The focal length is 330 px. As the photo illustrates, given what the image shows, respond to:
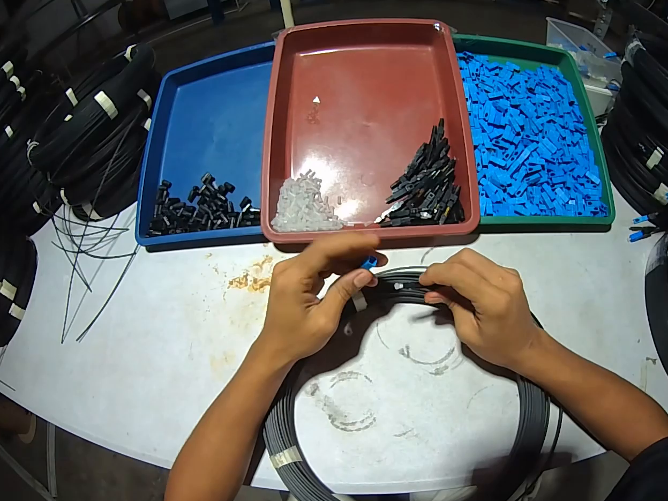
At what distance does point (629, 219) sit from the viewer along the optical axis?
36.6 cm

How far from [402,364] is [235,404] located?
17.8cm

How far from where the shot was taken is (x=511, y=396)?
0.29 metres

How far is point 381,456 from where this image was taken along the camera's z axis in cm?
28.4

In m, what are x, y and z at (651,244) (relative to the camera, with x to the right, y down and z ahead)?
(0.490, -0.018, 0.335)

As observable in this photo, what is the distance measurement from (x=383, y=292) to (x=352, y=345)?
0.07 meters

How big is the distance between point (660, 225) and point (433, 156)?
0.40m

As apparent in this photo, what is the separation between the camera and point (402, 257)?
0.40 metres

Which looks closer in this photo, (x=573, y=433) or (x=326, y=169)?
(x=573, y=433)

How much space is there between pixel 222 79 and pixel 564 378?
0.64m

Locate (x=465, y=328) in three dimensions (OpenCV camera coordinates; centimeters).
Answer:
(11.5, 6.8, 26.7)

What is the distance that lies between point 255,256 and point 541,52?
0.56m

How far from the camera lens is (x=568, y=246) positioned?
370mm

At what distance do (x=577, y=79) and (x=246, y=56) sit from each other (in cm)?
56.0

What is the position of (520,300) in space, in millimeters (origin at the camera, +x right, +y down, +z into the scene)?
(152, 40, 238)

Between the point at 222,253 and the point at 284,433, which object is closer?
the point at 284,433

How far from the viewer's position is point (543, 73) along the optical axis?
41.2cm

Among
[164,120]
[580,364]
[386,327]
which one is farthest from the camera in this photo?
[164,120]

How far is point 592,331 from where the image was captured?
30.3 centimetres

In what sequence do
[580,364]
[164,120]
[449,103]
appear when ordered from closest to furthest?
1. [580,364]
2. [449,103]
3. [164,120]

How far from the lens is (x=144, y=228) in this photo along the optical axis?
45.2 centimetres

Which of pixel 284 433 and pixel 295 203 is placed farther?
pixel 295 203

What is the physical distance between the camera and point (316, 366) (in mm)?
346
